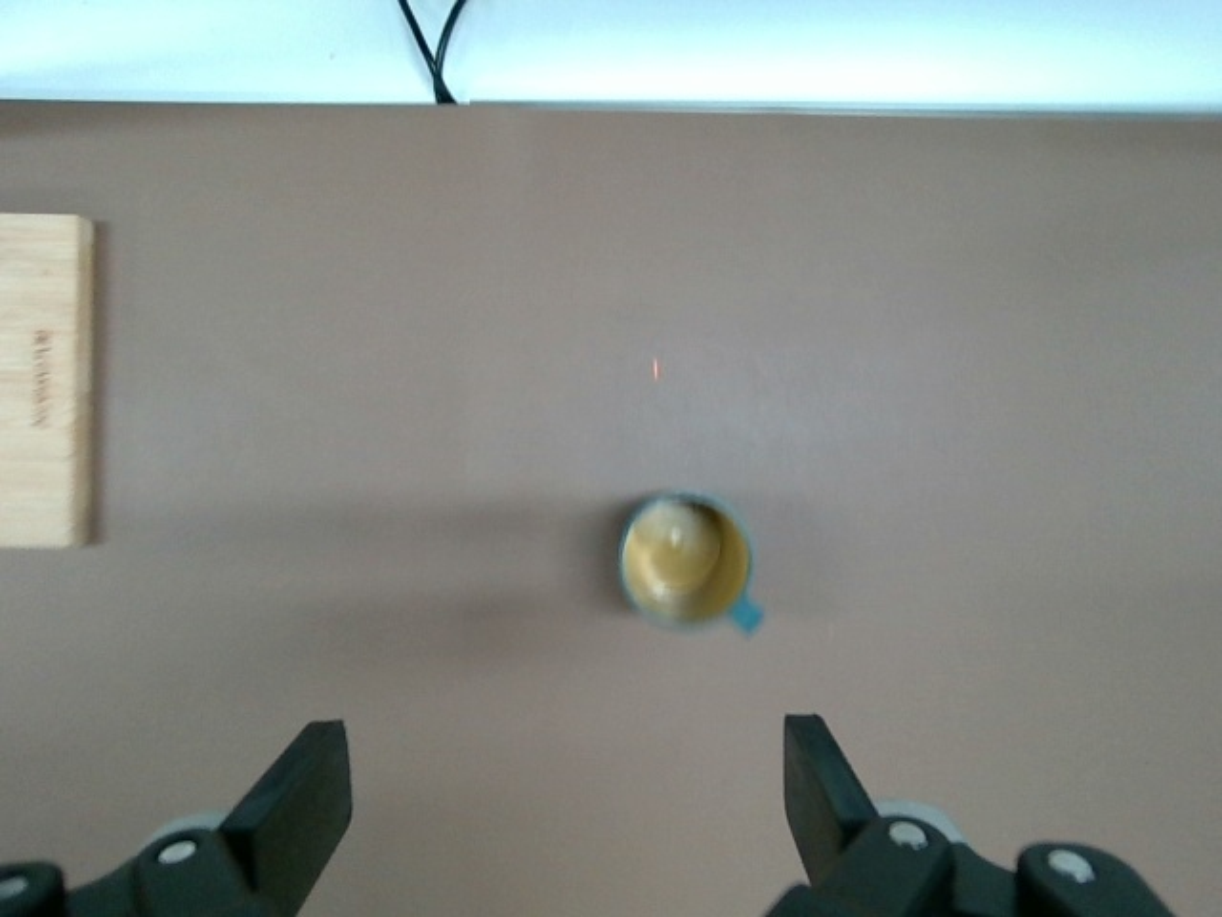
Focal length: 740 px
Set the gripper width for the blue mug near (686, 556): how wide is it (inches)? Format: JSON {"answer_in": 3.7}
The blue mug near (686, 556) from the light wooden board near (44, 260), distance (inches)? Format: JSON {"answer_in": 19.9}
